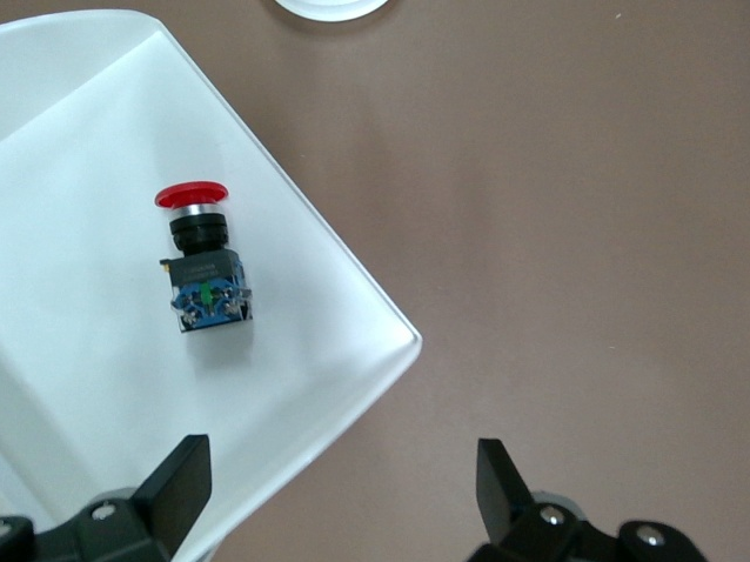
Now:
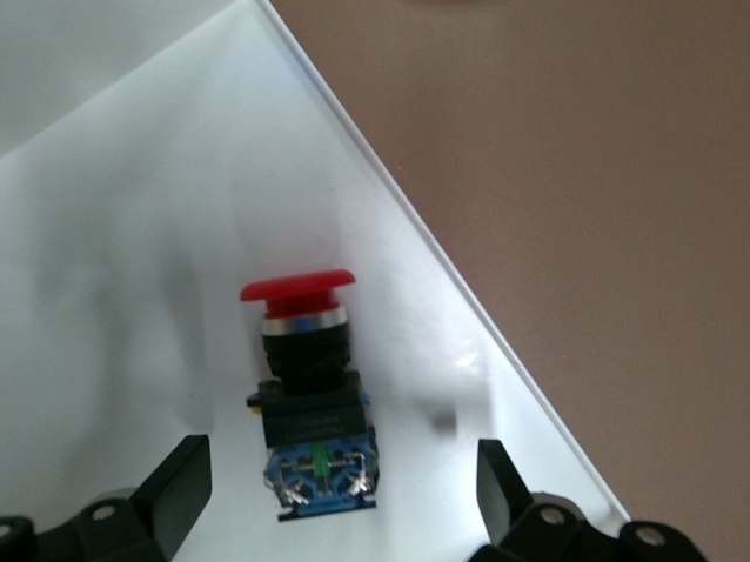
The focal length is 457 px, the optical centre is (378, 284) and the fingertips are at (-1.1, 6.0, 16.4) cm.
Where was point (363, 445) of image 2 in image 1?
[231, 282]
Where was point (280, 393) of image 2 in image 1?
[179, 262]
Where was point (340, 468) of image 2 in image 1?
[218, 298]
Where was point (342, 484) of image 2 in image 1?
[220, 308]
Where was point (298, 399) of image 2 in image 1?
[189, 256]
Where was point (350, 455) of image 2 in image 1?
[224, 290]
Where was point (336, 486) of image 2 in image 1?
[216, 309]
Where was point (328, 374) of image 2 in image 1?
[210, 242]
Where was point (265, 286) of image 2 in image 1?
[167, 191]
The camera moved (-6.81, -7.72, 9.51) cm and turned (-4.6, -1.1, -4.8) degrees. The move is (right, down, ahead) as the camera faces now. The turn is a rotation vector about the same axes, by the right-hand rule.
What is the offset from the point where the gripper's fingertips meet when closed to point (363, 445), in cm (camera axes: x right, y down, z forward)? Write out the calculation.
Same point in image 1: (231, 282)
Lens distortion: small
Corrected for the turn = (231, 282) rotated by (4.6, 1.1, 4.8) degrees = (242, 233)
Shift in y = 233 - 445 = -212 px
Pixels from centre = 233 - 284 = -51 px
Depth = (focal length · move down - pixels from centre · move ahead) / shift = (457 · (-7.72) - (-51) · 9.51) / (-212) = (-3528.04 - (-485.01)) / (-212) = -3043.03 / (-212) = 14.4 cm
Right of the camera = (x - centre x) · depth / focal length = (363 - 378) · 14.4 / 457 = -0.5 cm
Down from the camera = (y - centre y) · depth / focal length = (445 - 284) · 14.4 / 457 = 5.1 cm
From the fingertips = (right, down, depth) - fingertips = (-0.5, 5.1, 14.4) - (-1.1, 6.0, 16.4) = (0.6, -0.9, -2.0) cm
Between the fingers? maybe
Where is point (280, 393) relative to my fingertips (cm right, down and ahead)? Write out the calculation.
Same point in image 1: (179, 262)
Lens distortion: small
Corrected for the turn = (179, 262) rotated by (4.6, 1.1, 4.8) degrees = (192, 209)
Shift in y = 209 - 393 = -184 px
Pixels from centre = 209 - 284 = -75 px
Depth = (focal length · move down - pixels from centre · move ahead) / shift = (457 · (-7.72) - (-75) · 9.51) / (-184) = (-3528.04 - (-713.25)) / (-184) = -2814.79 / (-184) = 15.3 cm
Right of the camera = (x - centre x) · depth / focal length = (280 - 378) · 15.3 / 457 = -3.3 cm
Down from the camera = (y - centre y) · depth / focal length = (393 - 284) · 15.3 / 457 = 3.6 cm
From the fingertips = (right, down, depth) - fingertips = (-3.3, 3.6, 15.3) - (-1.1, 6.0, 16.4) = (-2.2, -2.4, -1.1) cm
Between the fingers? no
